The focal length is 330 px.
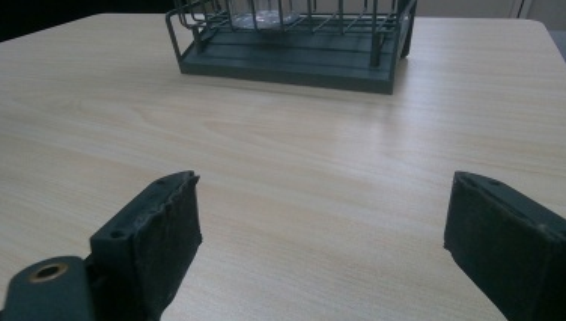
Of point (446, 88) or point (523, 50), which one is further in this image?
point (523, 50)

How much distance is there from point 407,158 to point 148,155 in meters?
0.178

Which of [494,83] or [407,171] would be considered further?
[494,83]

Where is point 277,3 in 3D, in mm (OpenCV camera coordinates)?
(-5, -152, 320)

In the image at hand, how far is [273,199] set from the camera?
0.188 m

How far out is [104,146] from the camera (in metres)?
0.252

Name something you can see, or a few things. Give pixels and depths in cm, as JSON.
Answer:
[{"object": "basket", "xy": [297, 56], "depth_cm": 31.6}]

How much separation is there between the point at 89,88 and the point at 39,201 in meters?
0.181

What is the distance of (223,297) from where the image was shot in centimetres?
14.2

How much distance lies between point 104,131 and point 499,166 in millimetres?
288

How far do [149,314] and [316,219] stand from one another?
11.4 centimetres

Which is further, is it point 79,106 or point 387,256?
point 79,106

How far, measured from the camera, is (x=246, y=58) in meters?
0.333

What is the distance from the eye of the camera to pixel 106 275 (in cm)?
6.4

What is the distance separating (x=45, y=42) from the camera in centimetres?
50.8

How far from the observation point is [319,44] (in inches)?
12.50

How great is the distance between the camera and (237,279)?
0.486 feet

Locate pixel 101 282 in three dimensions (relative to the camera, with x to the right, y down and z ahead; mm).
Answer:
(-35, 24, 64)
